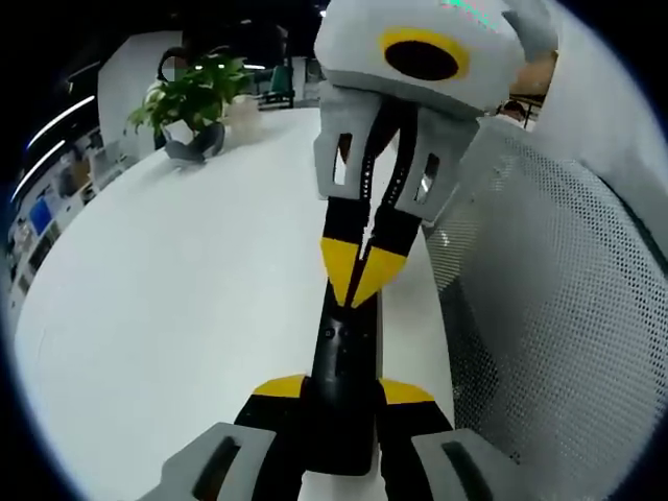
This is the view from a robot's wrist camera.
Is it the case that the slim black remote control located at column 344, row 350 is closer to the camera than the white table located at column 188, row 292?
yes
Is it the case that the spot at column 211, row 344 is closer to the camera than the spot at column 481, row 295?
yes
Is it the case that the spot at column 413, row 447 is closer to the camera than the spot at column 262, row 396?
yes
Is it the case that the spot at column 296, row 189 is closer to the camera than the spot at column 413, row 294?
no
